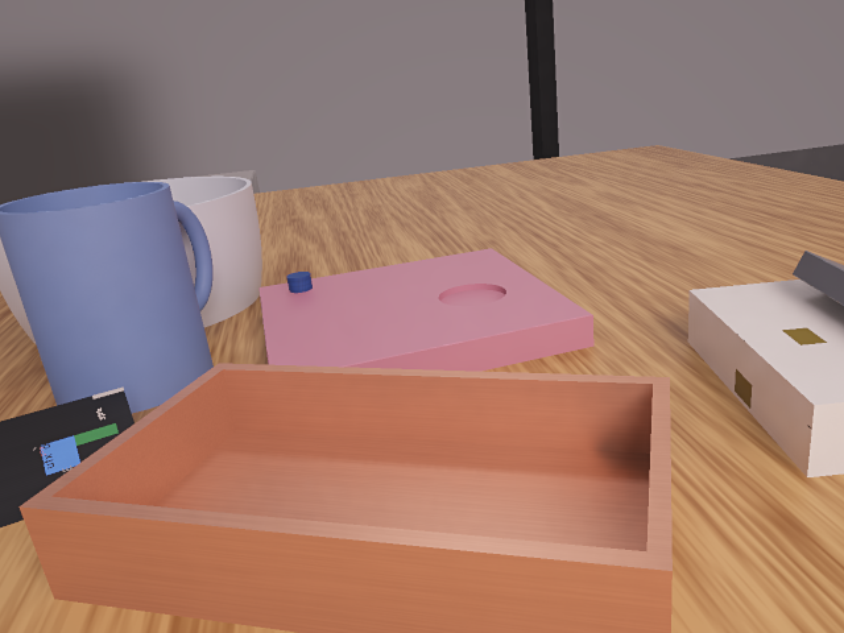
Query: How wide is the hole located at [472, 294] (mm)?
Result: 42 mm
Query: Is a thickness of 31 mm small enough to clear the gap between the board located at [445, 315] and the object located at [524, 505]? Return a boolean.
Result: false
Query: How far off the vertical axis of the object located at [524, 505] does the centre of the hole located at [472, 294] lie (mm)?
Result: 194 mm
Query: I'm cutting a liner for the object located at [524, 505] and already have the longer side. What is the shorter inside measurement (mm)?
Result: 92 mm
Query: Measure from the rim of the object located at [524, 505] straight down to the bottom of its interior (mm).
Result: 30 mm
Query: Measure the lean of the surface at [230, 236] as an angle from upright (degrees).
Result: 2 deg
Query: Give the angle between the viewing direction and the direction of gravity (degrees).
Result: 70 deg
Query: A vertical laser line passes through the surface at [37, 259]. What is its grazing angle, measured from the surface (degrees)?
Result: 0 deg
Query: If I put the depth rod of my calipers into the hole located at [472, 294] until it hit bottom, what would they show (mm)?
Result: 4 mm
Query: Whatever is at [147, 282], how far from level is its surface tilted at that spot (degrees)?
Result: 90 deg
